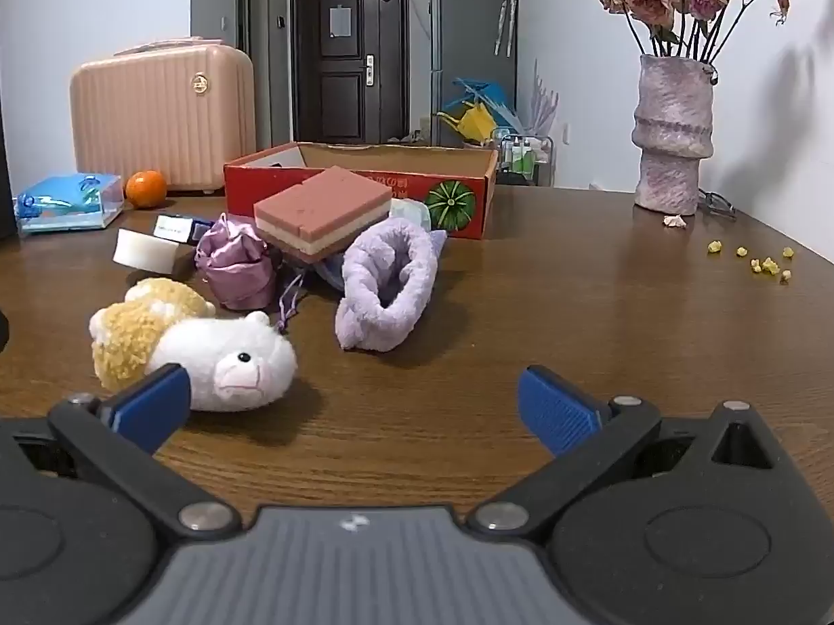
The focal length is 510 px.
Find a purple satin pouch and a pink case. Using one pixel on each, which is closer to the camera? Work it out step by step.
Purple satin pouch: at (232, 261), depth ≈ 37.6 cm
Pink case: at (169, 108), depth ≈ 72.2 cm
Comparison: 37.6 < 72.2
Answer: purple satin pouch
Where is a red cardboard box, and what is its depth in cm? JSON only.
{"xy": [450, 181], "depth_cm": 53.5}
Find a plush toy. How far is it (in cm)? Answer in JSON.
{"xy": [240, 364], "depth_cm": 24.3}
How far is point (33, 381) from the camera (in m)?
0.283
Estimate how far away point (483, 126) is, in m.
2.690
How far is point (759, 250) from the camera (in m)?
0.507
